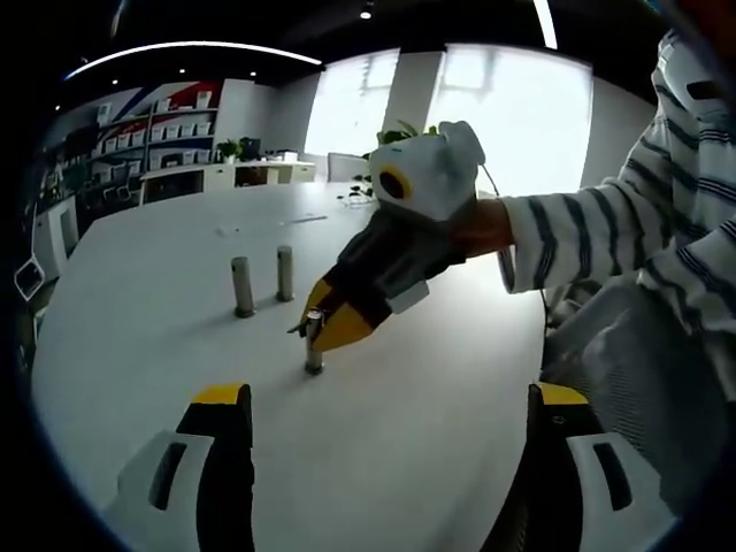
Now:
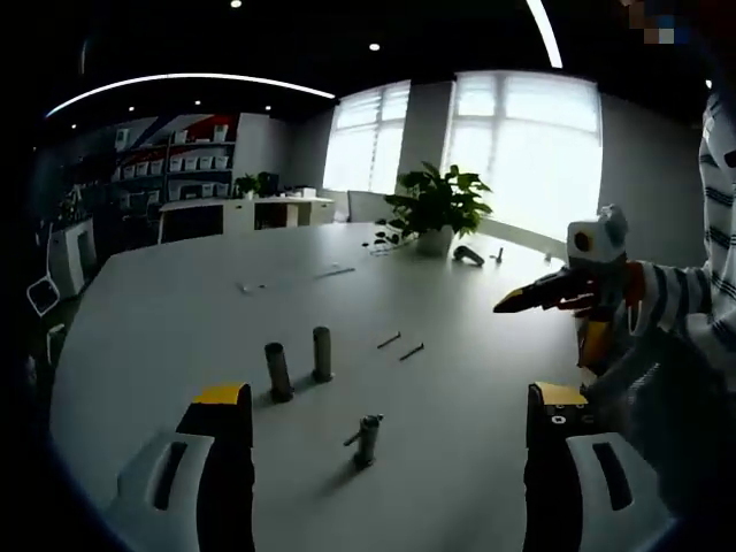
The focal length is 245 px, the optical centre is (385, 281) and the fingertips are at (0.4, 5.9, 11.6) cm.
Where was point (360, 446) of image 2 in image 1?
[308, 348]
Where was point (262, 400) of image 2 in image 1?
[227, 316]
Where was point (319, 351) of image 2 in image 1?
[282, 267]
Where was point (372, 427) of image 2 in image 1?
[316, 318]
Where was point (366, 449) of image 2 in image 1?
[314, 352]
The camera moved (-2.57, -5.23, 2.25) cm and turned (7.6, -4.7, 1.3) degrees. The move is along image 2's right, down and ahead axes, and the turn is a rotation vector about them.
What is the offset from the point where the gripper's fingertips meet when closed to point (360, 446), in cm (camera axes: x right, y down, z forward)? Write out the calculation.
Same point in image 1: (308, 348)
Lens distortion: too large to triangulate
Depth by eye ≈ 15.8 cm
Right of the camera ≈ -1.9 cm
Down from the camera ≈ 12.8 cm
Offset = (right, down, depth) − fingertips = (-1.9, 12.8, 15.8) − (0.4, 5.9, 11.6) = (-2.3, 6.9, 4.2) cm
Between the fingers? no
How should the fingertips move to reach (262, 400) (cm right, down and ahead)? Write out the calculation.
Same point in image 1: (227, 316)
Lens distortion: too large to triangulate
Depth by eye ≈ 21.4 cm
Right of the camera ≈ -13.0 cm
Down from the camera ≈ 12.6 cm
Offset = (right, down, depth) − fingertips = (-13.0, 12.6, 21.4) − (0.4, 5.9, 11.6) = (-13.4, 6.7, 9.8) cm
Between the fingers? no
